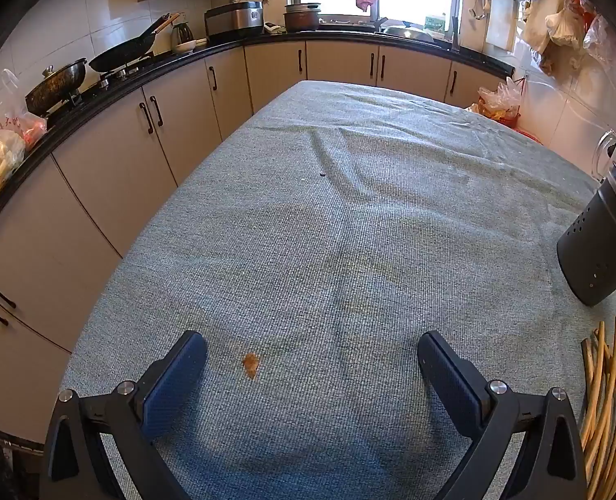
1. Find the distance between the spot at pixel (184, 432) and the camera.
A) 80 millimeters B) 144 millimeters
A)
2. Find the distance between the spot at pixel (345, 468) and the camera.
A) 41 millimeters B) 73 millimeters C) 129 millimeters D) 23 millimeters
B)
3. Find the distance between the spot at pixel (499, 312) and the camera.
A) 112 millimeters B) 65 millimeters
A)
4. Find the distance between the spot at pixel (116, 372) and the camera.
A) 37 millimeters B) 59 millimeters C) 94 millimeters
C)
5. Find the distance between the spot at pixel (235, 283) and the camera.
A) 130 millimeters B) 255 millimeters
A)
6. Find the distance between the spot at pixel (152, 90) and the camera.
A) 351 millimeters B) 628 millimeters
B)
